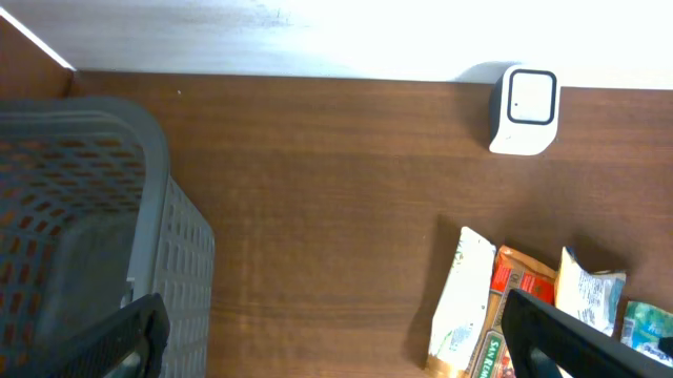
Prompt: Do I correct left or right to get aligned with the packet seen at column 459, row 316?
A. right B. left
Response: A

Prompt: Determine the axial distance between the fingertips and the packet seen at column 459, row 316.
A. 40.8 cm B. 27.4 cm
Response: B

